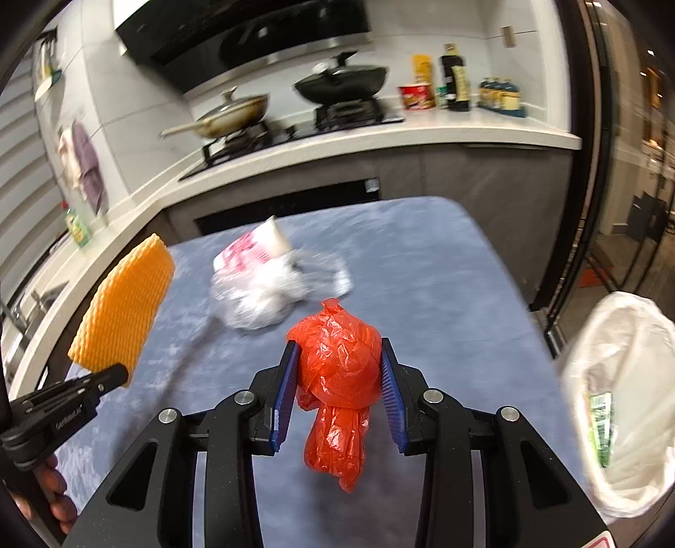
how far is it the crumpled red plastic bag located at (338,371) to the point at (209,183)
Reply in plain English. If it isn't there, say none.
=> Approximately 73.5 centimetres.
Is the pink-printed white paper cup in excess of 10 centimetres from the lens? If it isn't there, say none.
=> yep
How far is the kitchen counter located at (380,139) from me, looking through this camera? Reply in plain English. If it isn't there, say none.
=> Looks like 55.2 centimetres.
